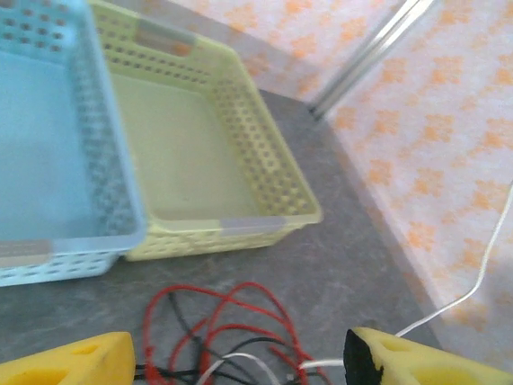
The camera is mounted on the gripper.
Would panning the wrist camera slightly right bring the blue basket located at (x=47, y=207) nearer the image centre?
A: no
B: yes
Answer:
A
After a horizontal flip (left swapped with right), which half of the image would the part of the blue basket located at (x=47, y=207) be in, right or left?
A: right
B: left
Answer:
A
